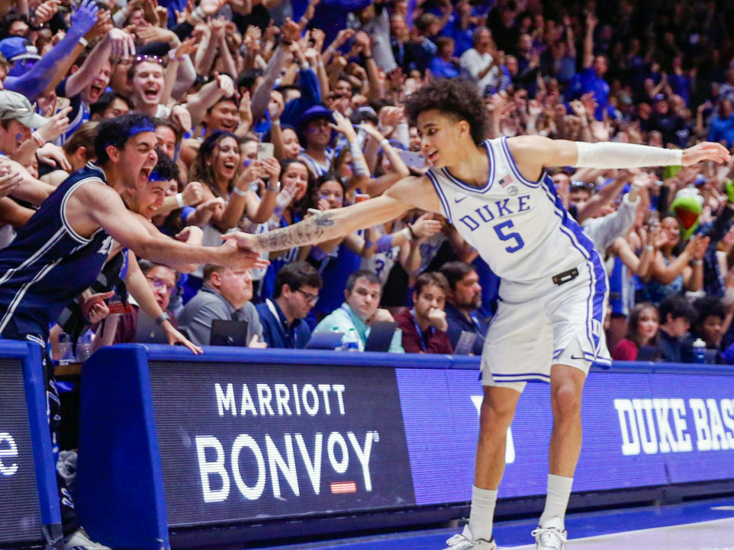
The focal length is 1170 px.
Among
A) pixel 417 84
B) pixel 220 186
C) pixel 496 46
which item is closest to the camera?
pixel 220 186

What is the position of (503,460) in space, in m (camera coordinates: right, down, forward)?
(0.64, 0.87, 5.52)

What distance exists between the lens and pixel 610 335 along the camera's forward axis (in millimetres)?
10897

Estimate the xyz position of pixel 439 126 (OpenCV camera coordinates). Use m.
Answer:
(0.33, -0.68, 5.36)

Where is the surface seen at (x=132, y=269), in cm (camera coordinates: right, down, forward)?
(-120, -3, 602)

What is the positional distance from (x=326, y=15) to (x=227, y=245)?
8643 millimetres

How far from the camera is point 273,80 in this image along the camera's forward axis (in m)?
10.3

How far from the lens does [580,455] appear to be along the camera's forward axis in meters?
7.55

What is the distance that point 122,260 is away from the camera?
19.6 feet

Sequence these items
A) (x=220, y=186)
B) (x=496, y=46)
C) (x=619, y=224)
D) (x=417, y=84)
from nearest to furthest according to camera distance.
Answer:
(x=220, y=186) < (x=619, y=224) < (x=417, y=84) < (x=496, y=46)

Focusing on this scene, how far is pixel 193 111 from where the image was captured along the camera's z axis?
912cm

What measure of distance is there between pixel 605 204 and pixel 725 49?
1358 centimetres

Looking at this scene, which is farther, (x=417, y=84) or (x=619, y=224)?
(x=417, y=84)

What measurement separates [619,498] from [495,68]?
8651mm

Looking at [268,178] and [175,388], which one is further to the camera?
[268,178]

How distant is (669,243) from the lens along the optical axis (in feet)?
38.7

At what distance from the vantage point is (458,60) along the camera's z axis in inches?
598

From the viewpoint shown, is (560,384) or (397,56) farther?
(397,56)

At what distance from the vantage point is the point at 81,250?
519 cm

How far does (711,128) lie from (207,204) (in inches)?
533

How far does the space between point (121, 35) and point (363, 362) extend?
10.9 ft

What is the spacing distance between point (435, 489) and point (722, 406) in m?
3.31

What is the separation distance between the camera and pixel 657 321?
1022 centimetres
